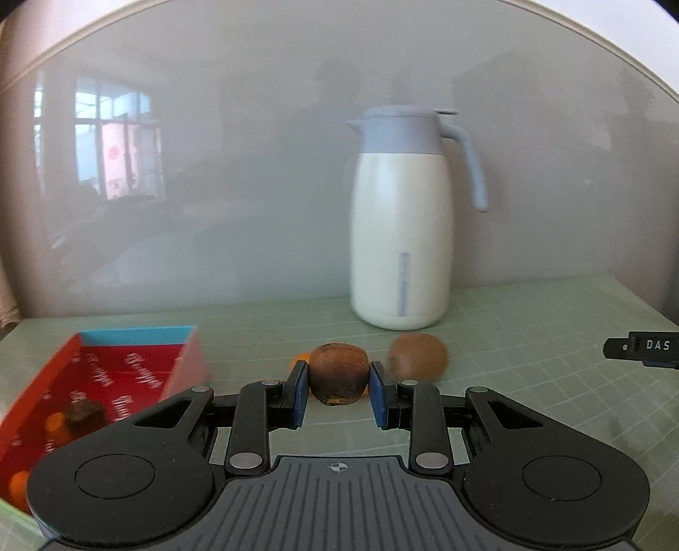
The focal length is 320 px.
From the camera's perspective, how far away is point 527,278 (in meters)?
0.518

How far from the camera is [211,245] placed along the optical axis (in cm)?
45.8

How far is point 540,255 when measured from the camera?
1.648 ft

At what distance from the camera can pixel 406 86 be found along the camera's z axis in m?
0.386

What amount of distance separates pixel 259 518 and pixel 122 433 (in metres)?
0.044

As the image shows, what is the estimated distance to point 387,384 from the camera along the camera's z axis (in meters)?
0.107

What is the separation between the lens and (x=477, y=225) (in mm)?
475

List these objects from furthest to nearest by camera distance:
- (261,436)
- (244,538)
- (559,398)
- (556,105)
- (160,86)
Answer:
(556,105), (160,86), (559,398), (261,436), (244,538)

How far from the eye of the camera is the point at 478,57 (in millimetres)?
365

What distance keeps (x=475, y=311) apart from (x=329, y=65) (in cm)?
41.1

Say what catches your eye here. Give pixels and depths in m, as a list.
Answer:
- red box (106, 382): 0.285 m
- cream-and-grey jug (401, 237): 0.342 m
- brown kiwi (338, 373): 0.125 m

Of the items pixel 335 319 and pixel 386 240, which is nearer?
pixel 386 240

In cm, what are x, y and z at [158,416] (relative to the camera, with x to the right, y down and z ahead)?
(-5.2, 3.5, 7.5)

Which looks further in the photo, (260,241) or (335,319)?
(260,241)

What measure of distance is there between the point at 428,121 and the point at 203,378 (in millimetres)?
367

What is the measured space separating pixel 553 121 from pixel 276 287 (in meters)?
0.570

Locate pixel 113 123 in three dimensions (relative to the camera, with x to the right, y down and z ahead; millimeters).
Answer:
(-367, -277, 362)

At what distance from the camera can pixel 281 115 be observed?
39.4 cm
